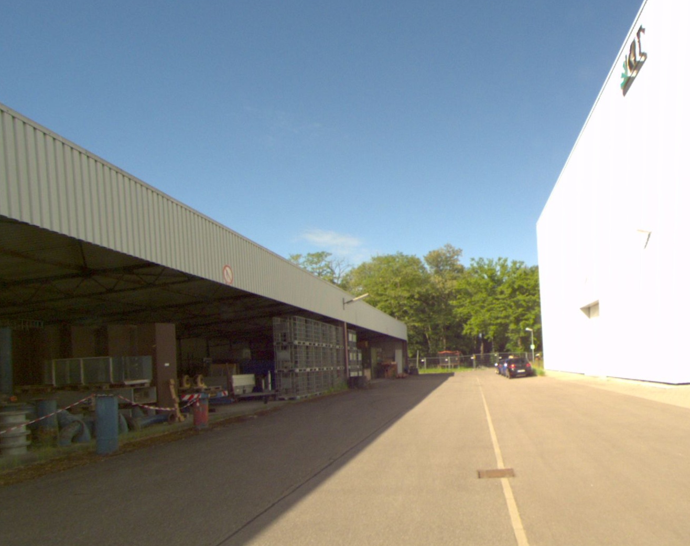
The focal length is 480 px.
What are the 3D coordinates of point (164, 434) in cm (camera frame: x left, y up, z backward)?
(392, -373, -1181)

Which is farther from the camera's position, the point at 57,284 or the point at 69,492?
the point at 57,284

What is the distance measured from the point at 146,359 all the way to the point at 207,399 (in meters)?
2.18

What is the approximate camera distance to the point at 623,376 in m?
19.6

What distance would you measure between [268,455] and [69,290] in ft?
52.7

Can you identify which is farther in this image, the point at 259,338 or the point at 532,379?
the point at 259,338

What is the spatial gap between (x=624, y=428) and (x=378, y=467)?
17.8ft

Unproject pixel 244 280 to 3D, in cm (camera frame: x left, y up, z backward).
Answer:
(291, -37, -1675)

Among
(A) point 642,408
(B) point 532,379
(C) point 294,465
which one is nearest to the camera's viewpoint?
(C) point 294,465

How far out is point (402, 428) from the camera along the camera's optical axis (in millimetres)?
11190

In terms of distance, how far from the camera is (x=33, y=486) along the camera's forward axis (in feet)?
25.6

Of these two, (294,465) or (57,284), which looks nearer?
(294,465)

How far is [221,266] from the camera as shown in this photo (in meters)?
15.5

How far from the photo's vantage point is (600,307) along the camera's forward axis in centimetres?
2337

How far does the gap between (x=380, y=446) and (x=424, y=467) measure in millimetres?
2149

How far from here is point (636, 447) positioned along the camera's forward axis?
6774mm

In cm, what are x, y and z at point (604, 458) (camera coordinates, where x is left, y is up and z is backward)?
(-398, -279, -634)

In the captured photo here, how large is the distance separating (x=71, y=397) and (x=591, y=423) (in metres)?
12.4

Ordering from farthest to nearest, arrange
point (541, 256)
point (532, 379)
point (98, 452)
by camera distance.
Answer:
1. point (541, 256)
2. point (532, 379)
3. point (98, 452)

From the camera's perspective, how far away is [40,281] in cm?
2005

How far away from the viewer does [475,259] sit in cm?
6511

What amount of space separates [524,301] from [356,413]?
4892 centimetres

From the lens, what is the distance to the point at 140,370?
13413 millimetres
